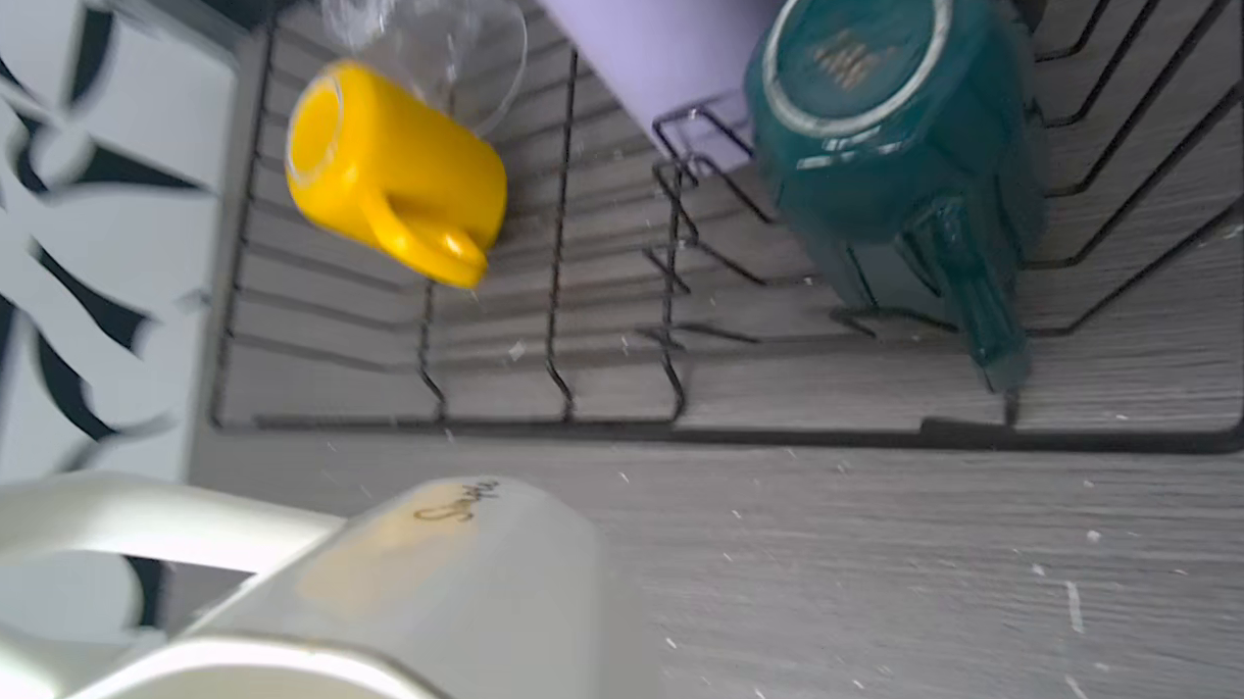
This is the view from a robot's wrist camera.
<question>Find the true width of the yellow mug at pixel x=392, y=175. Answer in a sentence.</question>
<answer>To fit around the yellow mug at pixel x=392, y=175, the fingers should spread 3.1 inches.</answer>
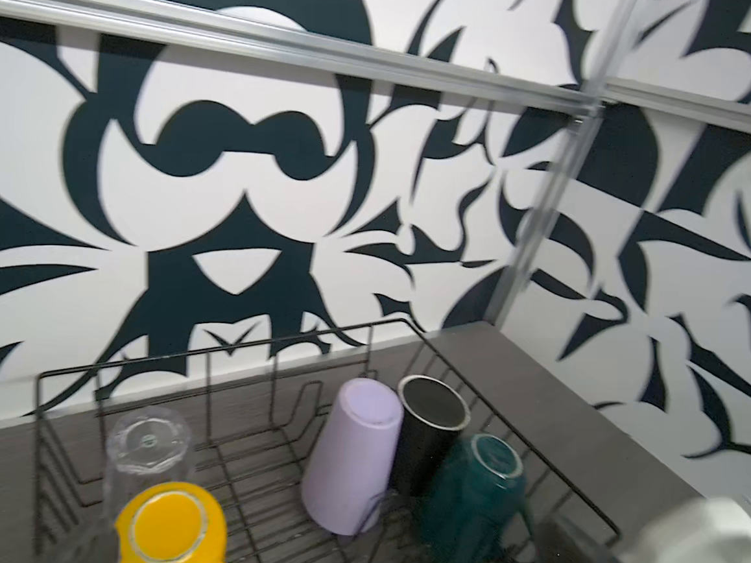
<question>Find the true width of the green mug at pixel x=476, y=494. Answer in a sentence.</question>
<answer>To fit around the green mug at pixel x=476, y=494, the fingers should spread 4.5 inches.</answer>
